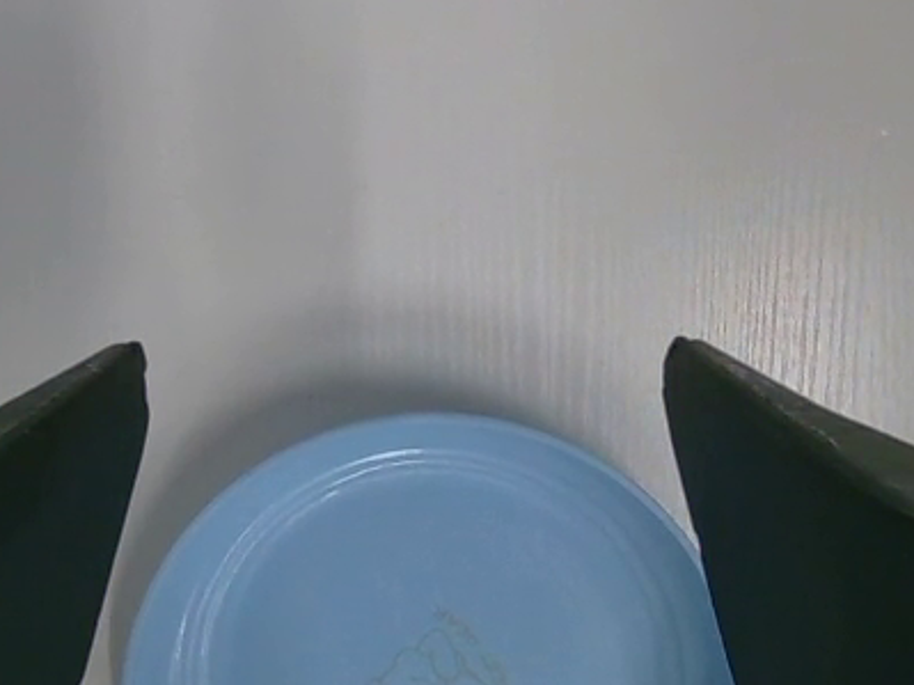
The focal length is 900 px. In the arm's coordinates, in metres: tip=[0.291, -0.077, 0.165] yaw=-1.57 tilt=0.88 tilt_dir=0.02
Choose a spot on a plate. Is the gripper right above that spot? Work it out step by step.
Plate: at (427, 619)
Where the gripper would land: (420, 306)
Offset right in the picture ≈ 0.001 m
Offset up in the picture ≈ -0.107 m
Picture right, in the arm's axes = (cos(yaw), sin(yaw)) = (cos(-1.57), sin(-1.57)) = (0.001, -1.000)
Picture up, in the arm's axes = (-sin(yaw), cos(yaw)) = (1.000, 0.001)
Move = offset right × picture right + offset up × picture up = 0.001 × (0.001, -1.000) + (-0.107) × (1.000, 0.001) = (-0.107, -0.001) m
Goal = tip + move = (0.291, -0.077) + (-0.107, -0.001) = (0.184, -0.078) m
Distance to move = √((-0.107)² + (-0.001)²) = 0.107 m
Lined up (within 0.02 m)? 0.107 ≥ 0.02, so no
